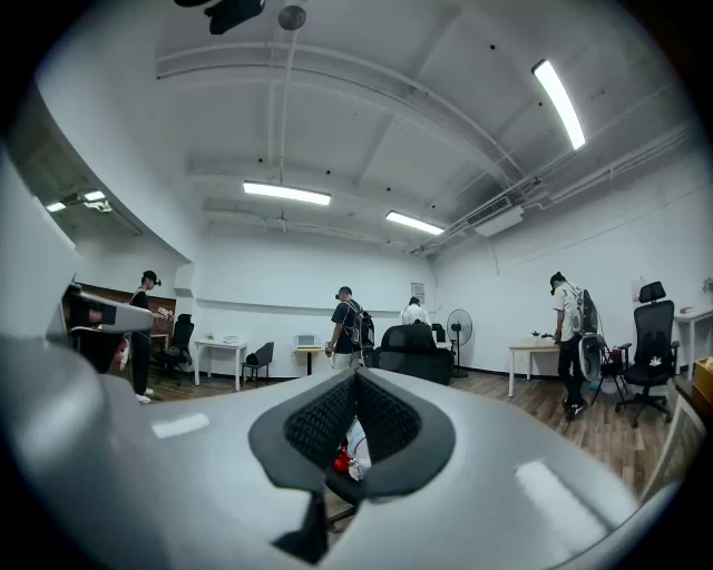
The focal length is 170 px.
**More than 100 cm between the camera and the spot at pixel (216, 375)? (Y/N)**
Y

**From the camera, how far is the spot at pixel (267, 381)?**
270 cm

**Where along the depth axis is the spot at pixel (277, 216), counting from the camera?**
290 cm

